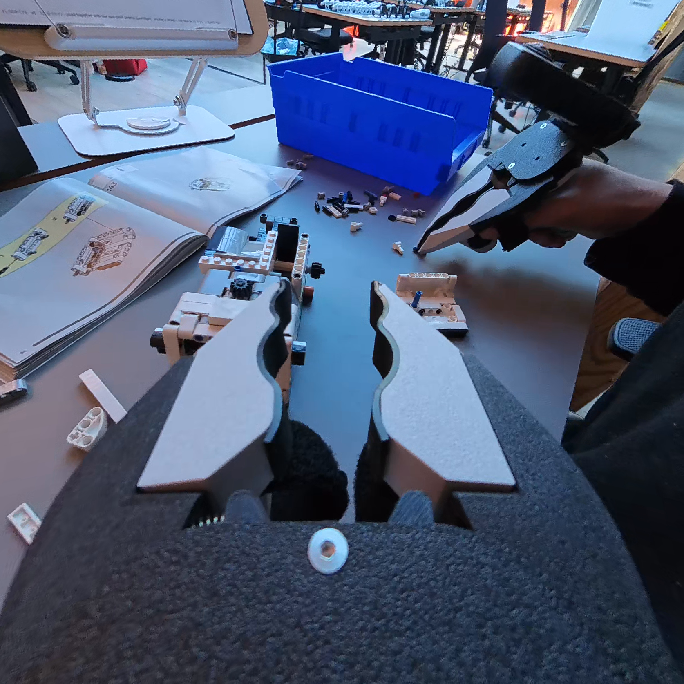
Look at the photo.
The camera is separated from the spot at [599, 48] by 217.1 centimetres.
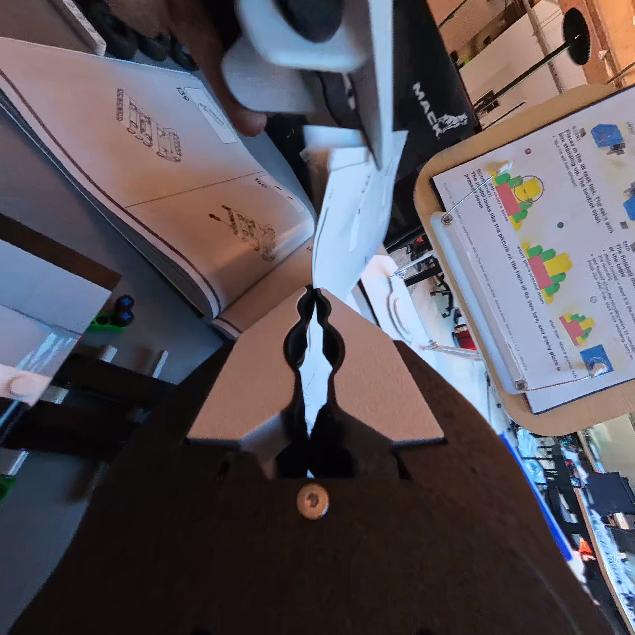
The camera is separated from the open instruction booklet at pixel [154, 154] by 19.4 centimetres.
